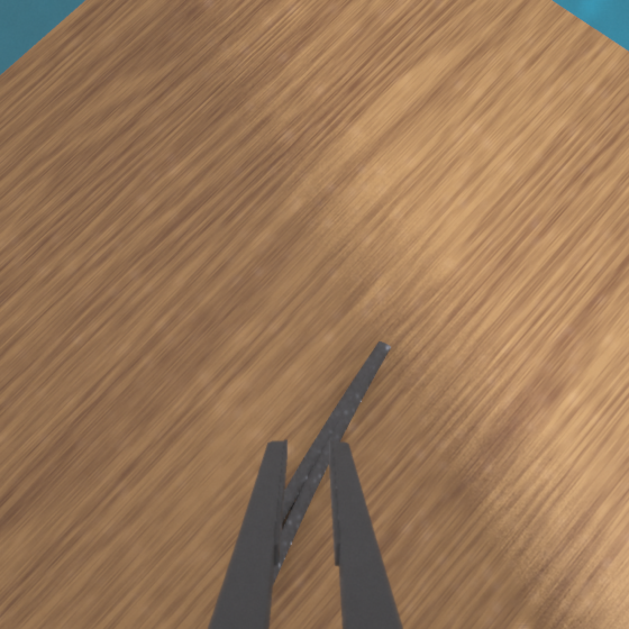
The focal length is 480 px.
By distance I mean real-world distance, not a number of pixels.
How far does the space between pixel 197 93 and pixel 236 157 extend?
0.113 ft

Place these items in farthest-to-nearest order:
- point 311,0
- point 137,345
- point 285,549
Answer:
point 311,0 > point 137,345 > point 285,549

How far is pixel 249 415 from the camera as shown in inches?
6.73

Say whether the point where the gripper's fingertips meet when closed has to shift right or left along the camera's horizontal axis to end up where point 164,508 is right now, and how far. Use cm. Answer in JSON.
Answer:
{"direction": "left", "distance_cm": 5.0}

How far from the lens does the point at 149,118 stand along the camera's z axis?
0.198m

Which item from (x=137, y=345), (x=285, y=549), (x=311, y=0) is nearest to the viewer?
(x=285, y=549)

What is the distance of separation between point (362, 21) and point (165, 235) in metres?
0.122

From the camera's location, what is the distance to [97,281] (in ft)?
0.605

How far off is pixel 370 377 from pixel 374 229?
0.057m

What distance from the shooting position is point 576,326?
0.172 m

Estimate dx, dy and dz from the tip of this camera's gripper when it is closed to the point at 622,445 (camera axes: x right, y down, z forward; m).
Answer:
(0.106, 0.009, 0.038)

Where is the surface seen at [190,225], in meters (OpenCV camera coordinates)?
(-0.048, -0.035, 0.187)

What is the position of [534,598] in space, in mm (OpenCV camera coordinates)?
(71, 91, 155)

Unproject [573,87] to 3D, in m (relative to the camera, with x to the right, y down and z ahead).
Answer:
(0.103, -0.090, 0.191)

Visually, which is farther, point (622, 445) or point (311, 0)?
point (311, 0)

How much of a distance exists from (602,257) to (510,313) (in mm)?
41

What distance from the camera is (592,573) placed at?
0.155 m

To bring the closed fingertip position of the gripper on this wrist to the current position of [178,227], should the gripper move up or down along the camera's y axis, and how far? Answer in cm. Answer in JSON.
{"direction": "up", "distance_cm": 6.9}

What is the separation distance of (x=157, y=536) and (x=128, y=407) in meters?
0.045

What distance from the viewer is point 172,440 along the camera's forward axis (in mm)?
170

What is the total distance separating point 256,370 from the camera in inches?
6.86

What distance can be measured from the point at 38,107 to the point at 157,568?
0.616 feet

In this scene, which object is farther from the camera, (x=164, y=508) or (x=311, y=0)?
(x=311, y=0)

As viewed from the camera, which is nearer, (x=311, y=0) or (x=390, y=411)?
(x=390, y=411)

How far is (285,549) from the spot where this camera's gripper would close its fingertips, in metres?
0.053

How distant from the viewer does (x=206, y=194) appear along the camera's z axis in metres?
0.190

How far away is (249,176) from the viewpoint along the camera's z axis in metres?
0.190
